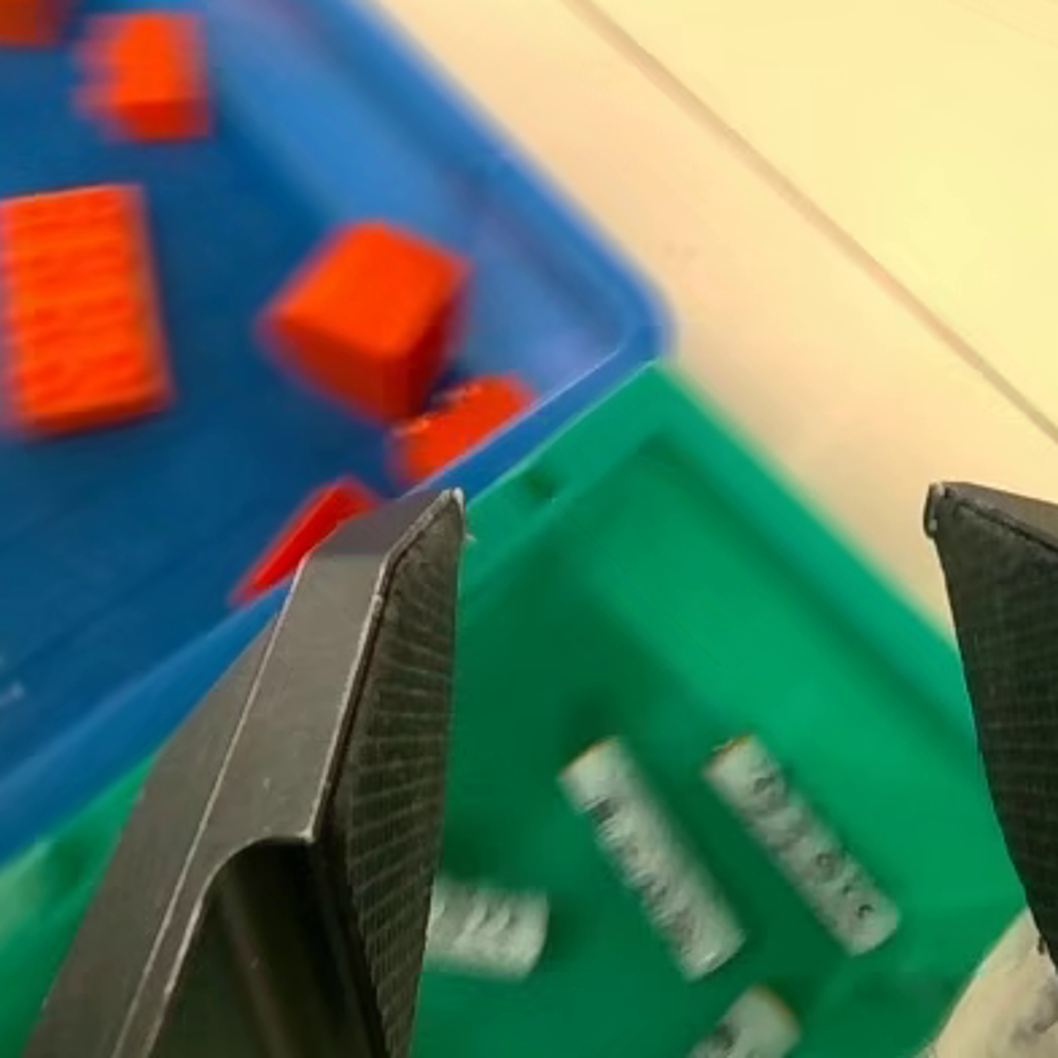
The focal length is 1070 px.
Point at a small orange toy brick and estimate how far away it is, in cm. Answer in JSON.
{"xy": [370, 319], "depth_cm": 22.7}
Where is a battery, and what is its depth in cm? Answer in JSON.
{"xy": [601, 779], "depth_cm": 21.6}
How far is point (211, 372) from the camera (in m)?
0.25
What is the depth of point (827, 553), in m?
0.18
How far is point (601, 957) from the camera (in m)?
0.20
